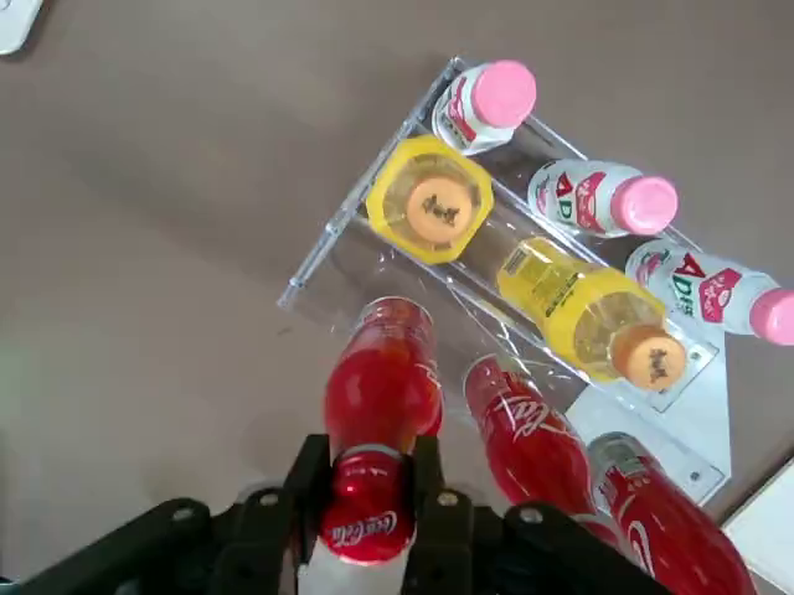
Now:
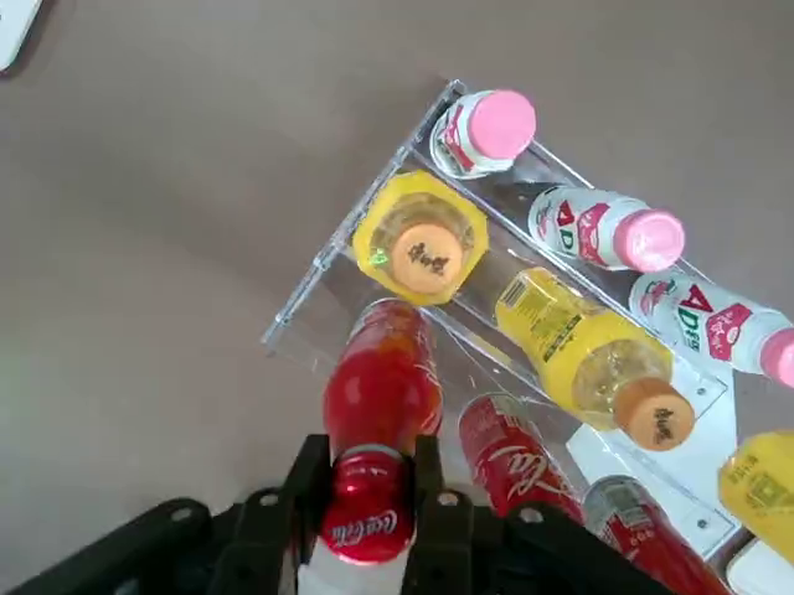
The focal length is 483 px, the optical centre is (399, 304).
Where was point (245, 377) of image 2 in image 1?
[253, 352]
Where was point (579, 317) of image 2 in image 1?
[579, 275]
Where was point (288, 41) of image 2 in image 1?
[292, 21]
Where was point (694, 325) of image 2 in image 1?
[687, 291]
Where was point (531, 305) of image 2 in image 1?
[532, 270]
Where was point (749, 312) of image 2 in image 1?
[739, 276]
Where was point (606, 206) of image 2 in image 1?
[602, 174]
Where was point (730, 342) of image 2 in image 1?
[721, 305]
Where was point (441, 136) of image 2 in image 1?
[444, 110]
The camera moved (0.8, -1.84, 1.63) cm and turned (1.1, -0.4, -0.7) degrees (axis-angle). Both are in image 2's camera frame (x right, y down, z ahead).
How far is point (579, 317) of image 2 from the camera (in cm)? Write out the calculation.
Same point in image 1: (579, 275)
Lens distortion: small
Without the rotation = (579, 275) rotated by (-1.1, 0.4, 0.7) degrees = (583, 286)
Parallax in y = 286 - 317 = -31 px
Pixels from centre = 286 - 304 = -18 px
Depth = (focal length * move down - pixels from centre * move ahead) / parallax = (483 * (-1.84) - (-18) * 1.63) / (-31) = (-888.72 - (-29.34)) / (-31) = -859.38 / (-31) = 27.7 cm
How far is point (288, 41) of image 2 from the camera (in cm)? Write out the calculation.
Same point in image 1: (292, 21)
Lens distortion: small
Without the rotation = (292, 21) rotated by (-1.1, 0.4, 0.7) degrees = (300, 32)
Parallax in x = 300 - 288 = 12 px
Pixels from centre = 300 - 399 = -99 px
Depth = (focal length * move right - pixels from centre * move ahead) / parallax = (483 * 0.8 - (-99) * 1.63) / 12 = (386.4 - (-161.37)) / 12 = 547.77 / 12 = 45.6 cm
